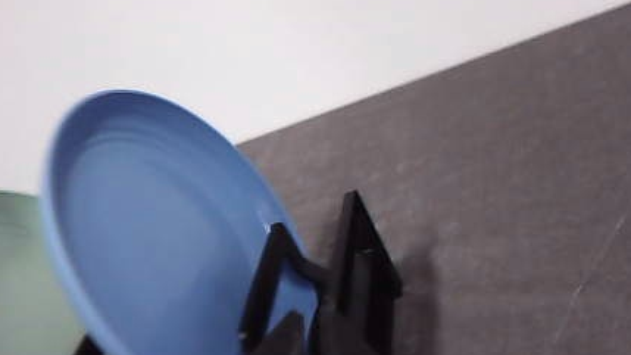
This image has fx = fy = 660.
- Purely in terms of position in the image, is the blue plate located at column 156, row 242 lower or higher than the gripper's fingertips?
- higher
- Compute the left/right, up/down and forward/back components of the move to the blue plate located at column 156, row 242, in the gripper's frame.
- 87 mm left / 101 mm down / 233 mm forward
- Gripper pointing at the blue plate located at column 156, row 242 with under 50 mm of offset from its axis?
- no
